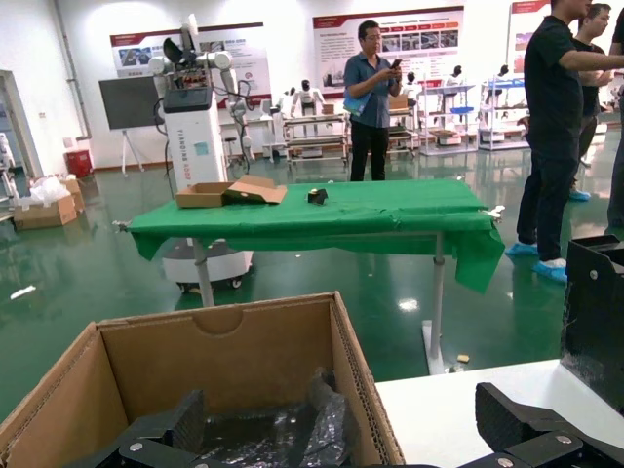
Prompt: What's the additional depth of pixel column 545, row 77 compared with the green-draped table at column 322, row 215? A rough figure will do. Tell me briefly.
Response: by 0.7 meters

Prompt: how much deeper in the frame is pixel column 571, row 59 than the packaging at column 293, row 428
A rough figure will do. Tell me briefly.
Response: by 1.5 meters

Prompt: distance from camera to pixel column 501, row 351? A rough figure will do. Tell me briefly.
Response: It's about 1.6 meters away.

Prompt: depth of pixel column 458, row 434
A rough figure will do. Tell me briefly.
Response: About 0.4 meters from the camera.

